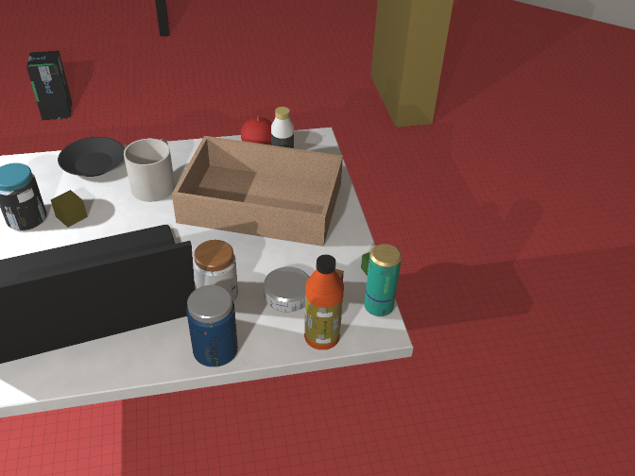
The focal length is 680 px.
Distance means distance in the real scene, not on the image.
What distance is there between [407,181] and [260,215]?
1.721 meters

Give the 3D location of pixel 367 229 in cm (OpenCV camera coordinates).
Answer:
(9.9, -1.6, 136.0)

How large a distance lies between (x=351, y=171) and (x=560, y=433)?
55.28 inches

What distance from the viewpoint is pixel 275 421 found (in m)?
2.065

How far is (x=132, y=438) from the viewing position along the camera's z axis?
2.011 m

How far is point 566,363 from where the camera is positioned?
2.254 metres

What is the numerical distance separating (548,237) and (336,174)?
5.268ft

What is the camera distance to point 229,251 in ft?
3.773

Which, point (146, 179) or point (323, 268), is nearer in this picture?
point (323, 268)

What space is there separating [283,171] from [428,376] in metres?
1.041

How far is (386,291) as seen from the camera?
1.147 metres

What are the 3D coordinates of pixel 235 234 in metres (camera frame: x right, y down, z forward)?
(-0.161, -0.007, 1.339)

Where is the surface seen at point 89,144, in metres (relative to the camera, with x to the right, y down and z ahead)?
(-0.507, -0.207, 1.515)

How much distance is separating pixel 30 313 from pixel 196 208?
1.313 feet

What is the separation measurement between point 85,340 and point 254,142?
0.579 m

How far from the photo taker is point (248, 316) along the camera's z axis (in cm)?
118.8

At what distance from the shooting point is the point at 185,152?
153.0cm

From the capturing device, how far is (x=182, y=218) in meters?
1.346

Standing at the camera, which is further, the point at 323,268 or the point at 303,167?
the point at 303,167

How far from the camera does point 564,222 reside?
2.771 m
